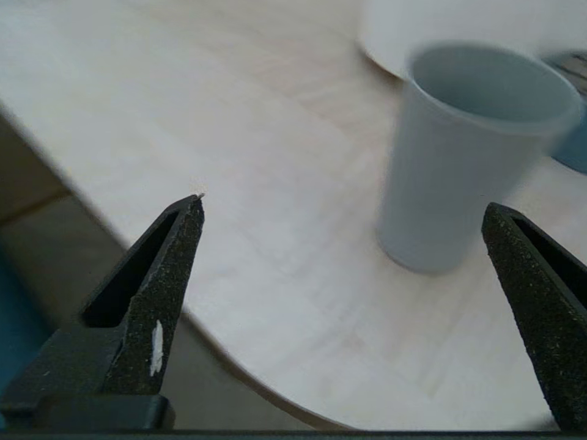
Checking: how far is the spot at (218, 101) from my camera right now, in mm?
377 millimeters

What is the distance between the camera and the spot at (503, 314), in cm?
22.4 centimeters

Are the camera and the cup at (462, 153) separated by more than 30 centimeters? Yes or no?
no

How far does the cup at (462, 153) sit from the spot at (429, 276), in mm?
94 millimeters

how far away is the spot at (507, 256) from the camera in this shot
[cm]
11.3 centimeters

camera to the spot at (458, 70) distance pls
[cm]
21.0 centimeters

